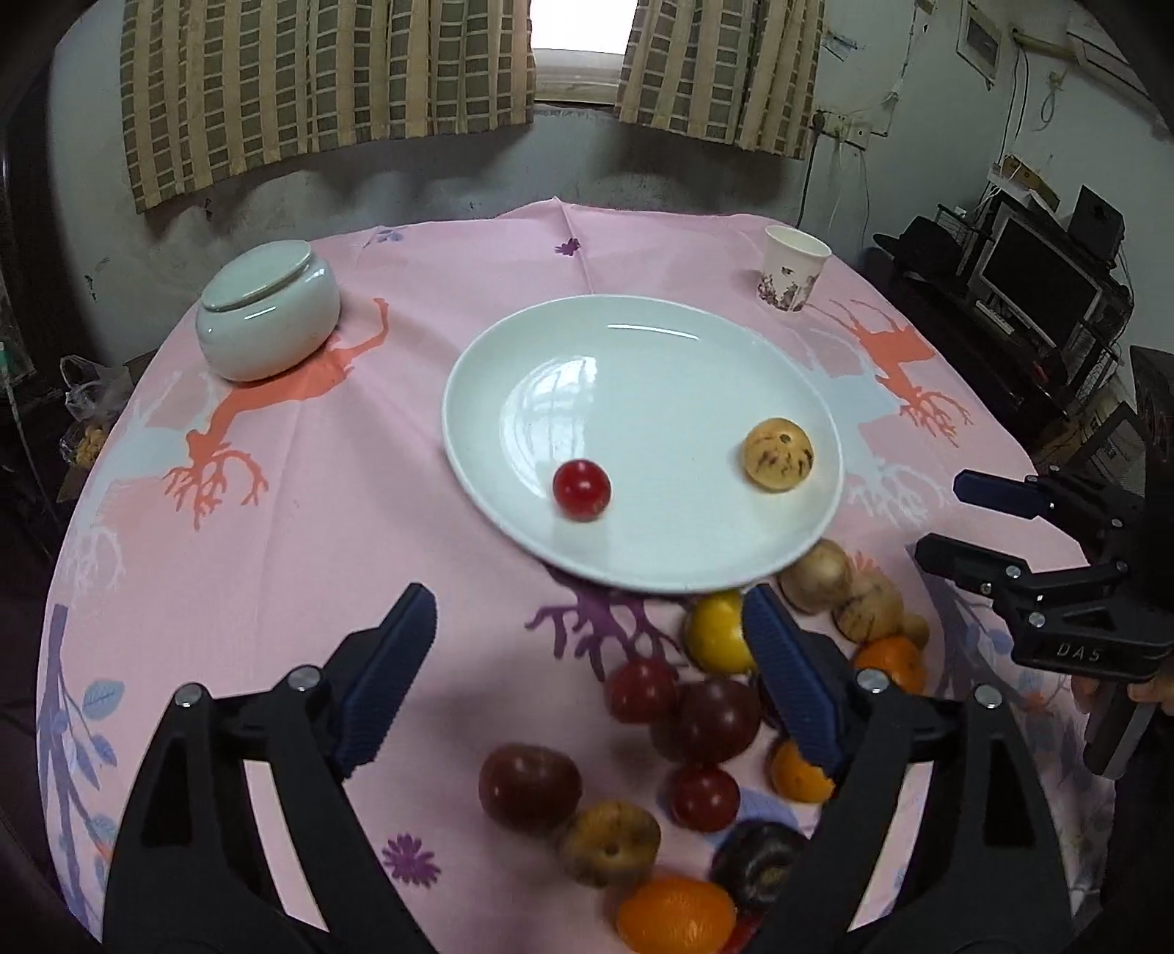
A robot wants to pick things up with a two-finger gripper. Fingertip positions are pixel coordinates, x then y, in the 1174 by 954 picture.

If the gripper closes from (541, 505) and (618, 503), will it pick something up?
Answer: Yes

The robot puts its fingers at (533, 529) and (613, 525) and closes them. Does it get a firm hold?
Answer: No

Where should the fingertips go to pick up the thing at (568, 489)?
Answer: [[533, 496], [626, 510]]

